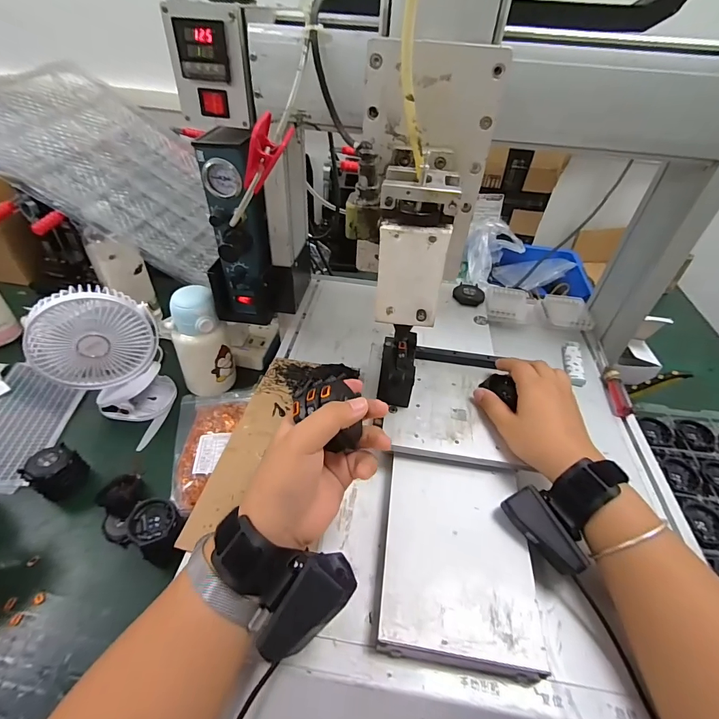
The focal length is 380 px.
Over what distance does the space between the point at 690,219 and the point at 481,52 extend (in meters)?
0.315

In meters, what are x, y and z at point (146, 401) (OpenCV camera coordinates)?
(-0.342, 0.066, 0.618)

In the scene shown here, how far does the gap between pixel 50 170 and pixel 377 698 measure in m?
0.751

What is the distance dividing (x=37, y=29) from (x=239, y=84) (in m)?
1.005

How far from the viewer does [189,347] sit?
586 millimetres

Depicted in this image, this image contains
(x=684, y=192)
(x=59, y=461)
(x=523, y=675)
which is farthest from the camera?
(x=59, y=461)

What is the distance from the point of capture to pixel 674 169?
45.4cm

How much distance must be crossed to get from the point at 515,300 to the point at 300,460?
48.2 cm

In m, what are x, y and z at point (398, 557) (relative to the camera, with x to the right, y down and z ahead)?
(0.032, 0.162, 0.318)

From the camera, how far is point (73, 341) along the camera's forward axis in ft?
1.715

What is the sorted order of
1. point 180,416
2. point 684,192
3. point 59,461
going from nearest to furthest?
1. point 684,192
2. point 59,461
3. point 180,416

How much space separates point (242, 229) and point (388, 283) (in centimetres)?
25.5

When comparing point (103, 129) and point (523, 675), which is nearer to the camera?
point (523, 675)

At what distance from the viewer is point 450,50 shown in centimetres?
28.4

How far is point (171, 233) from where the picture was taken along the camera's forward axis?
625 mm

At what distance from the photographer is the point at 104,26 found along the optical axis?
102.1 centimetres

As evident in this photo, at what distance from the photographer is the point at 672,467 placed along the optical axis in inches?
20.71

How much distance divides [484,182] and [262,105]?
23.07 inches

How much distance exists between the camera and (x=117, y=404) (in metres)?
0.587

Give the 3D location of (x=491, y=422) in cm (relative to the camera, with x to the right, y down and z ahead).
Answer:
(13.4, 6.4, 39.4)

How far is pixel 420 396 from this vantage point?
42.5 cm

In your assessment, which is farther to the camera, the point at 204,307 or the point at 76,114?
the point at 76,114

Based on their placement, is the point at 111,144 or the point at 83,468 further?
the point at 111,144
